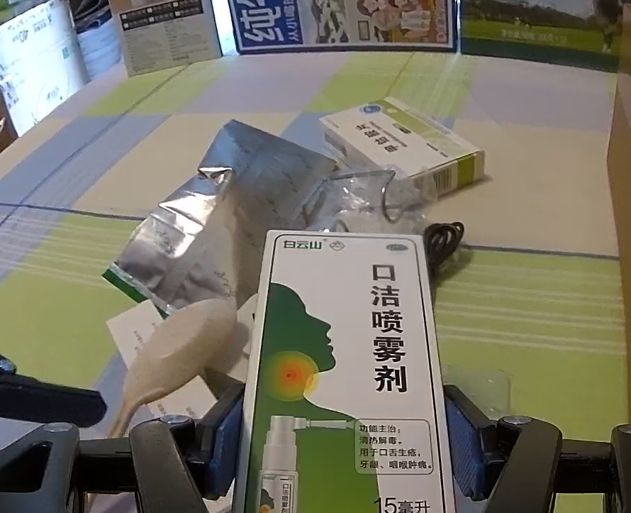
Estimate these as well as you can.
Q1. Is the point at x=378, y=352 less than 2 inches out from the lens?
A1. no

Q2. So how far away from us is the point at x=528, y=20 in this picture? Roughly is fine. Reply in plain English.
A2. I'd estimate 20 inches.

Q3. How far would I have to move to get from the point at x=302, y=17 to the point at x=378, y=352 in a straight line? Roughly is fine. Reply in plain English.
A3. 22 inches

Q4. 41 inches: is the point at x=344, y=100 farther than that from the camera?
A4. no

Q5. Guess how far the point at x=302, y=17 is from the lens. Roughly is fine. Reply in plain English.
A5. I'd say 23 inches.

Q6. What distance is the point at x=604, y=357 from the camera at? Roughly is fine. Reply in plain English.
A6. About 9 inches from the camera.

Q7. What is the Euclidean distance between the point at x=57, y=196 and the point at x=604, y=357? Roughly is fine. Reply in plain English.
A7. Looks like 18 inches.

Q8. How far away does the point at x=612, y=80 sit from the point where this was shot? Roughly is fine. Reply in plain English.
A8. Looks like 19 inches.

